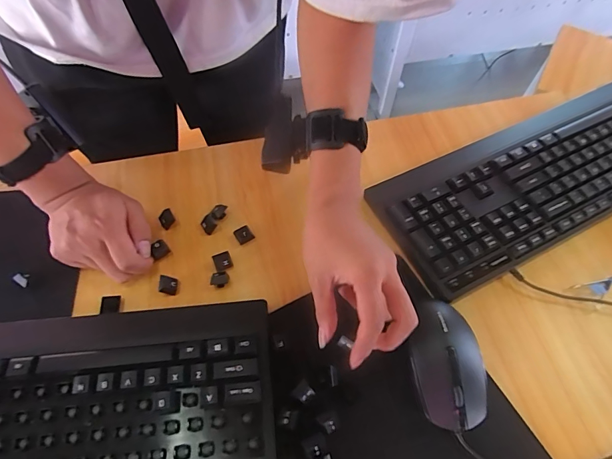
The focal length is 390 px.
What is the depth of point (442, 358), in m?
0.326
